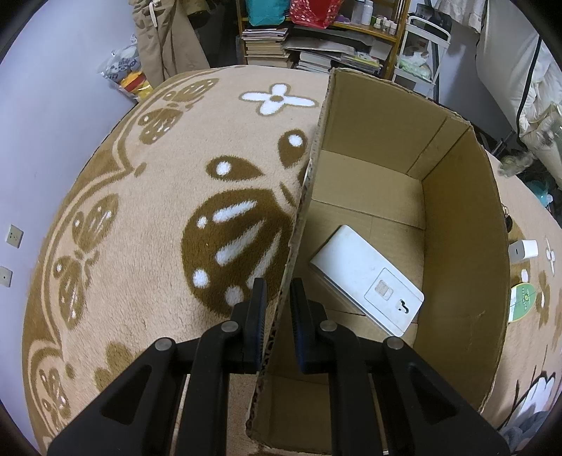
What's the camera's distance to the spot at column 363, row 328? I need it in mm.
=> about 166 mm
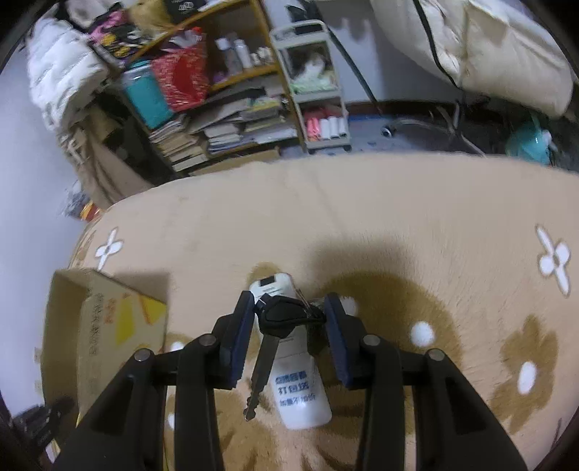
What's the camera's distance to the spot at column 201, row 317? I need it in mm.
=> about 215 mm
